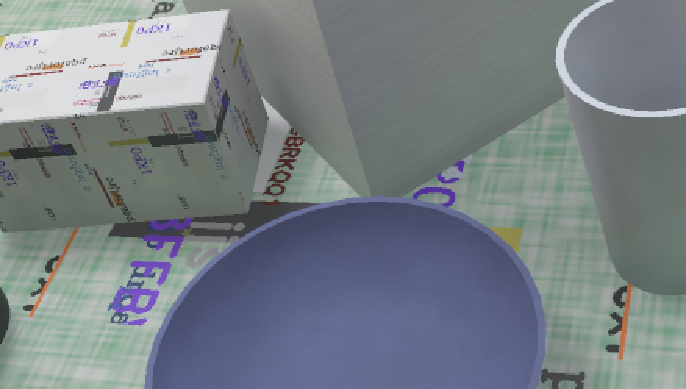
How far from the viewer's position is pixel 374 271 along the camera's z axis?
21.43 inches

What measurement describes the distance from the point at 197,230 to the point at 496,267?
161 mm

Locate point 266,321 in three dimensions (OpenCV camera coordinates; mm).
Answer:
(-33, 54, 541)

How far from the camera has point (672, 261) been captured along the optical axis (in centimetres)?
49.5

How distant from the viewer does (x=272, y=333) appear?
21.21 inches

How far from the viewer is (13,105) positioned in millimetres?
583

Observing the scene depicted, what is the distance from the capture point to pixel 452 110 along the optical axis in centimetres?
57.4

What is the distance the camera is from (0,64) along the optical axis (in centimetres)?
60.8

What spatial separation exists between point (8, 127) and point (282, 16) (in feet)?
0.451

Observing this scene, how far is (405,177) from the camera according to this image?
1.910 ft

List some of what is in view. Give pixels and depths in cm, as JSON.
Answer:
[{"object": "bowl", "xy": [346, 364], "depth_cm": 52.2}, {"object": "cup", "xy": [664, 157], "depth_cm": 44.6}, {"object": "box", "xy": [111, 124], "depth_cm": 56.9}]

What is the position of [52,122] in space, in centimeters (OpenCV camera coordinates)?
(-13.1, -3.3, 57.2)

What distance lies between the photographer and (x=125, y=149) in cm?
58.0
